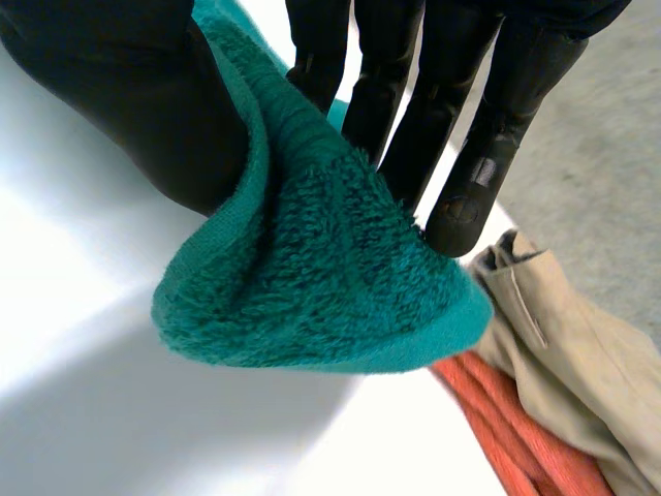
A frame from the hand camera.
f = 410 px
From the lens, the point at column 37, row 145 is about 23.1cm away.
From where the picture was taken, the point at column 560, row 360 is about 26.0cm away.
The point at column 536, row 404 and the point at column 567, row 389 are 2.3cm apart.
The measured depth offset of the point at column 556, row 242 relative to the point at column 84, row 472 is 48.0cm.
